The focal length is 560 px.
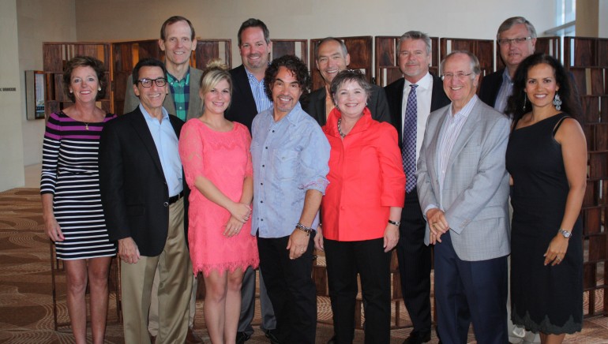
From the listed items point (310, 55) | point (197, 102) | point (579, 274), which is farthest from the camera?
point (310, 55)

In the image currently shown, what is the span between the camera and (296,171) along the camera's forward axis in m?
3.00

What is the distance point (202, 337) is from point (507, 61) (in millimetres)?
2833

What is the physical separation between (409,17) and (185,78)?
990 centimetres

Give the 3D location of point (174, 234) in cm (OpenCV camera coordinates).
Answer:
(-73, 36, 318)

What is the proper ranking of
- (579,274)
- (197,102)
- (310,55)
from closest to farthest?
1. (579,274)
2. (197,102)
3. (310,55)

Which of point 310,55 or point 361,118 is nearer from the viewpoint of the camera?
point 361,118

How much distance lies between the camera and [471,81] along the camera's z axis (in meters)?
2.96

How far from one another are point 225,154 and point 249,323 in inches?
54.8

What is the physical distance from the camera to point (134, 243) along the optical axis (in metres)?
3.04

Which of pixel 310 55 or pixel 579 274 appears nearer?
pixel 579 274

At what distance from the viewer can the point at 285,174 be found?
2975 millimetres

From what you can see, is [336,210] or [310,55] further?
[310,55]

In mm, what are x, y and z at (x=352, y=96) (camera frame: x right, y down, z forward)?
(258, -400, 2973)

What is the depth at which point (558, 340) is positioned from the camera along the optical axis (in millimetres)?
2896

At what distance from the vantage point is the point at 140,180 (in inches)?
119

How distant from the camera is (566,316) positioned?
2811mm

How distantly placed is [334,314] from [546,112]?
1.58 metres

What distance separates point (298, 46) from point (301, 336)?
31.1ft

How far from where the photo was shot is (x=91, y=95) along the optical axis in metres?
3.28

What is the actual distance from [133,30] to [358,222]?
1344cm

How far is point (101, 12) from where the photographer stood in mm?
15242

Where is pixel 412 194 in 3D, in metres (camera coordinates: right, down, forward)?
(0.67, 0.14, 3.44)
